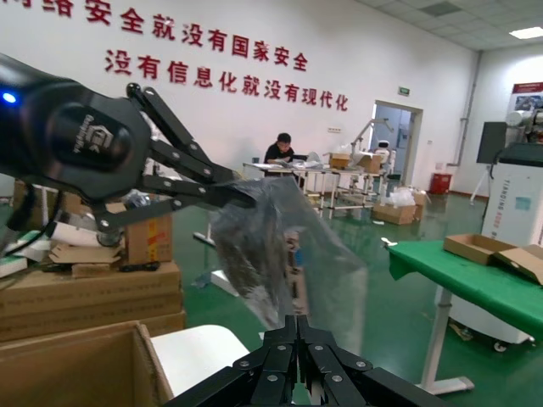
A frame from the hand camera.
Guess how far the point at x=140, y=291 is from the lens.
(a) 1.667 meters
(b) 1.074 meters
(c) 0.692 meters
a
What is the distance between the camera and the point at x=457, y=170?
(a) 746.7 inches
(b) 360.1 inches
b
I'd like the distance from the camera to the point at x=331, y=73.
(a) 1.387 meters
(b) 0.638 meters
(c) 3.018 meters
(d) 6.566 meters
d
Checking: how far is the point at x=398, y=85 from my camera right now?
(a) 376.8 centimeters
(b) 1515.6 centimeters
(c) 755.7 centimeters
c
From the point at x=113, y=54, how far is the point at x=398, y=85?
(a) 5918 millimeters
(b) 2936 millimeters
a
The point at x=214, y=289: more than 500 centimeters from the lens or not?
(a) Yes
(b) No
b
